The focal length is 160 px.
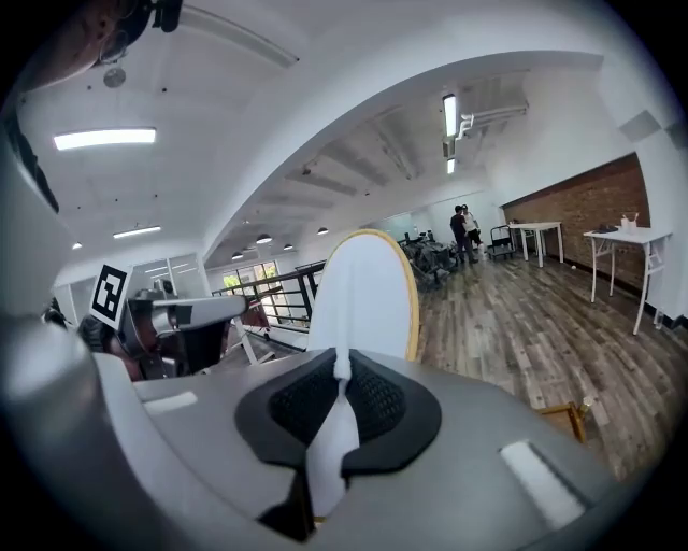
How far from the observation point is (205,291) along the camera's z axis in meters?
4.160

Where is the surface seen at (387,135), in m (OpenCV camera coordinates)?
(0.962, -2.949, 2.907)

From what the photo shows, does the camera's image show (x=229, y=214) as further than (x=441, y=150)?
No

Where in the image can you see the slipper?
[361,293]

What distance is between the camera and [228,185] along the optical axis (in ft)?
7.573

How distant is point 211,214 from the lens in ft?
10.107

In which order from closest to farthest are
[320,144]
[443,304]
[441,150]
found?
[320,144], [443,304], [441,150]

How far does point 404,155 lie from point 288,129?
151.99 inches

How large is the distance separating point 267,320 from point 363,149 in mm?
4141

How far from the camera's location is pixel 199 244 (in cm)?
403.5

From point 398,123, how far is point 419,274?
308.8 centimetres

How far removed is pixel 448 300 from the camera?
2189mm

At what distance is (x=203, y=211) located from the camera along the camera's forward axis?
3.395 meters

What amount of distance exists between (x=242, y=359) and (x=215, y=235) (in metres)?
2.702

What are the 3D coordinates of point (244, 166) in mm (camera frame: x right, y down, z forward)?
(-1445, -1501, 1916)

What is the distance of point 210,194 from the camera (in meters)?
2.903

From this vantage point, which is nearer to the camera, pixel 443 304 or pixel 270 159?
pixel 270 159

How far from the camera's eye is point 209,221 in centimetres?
326.4
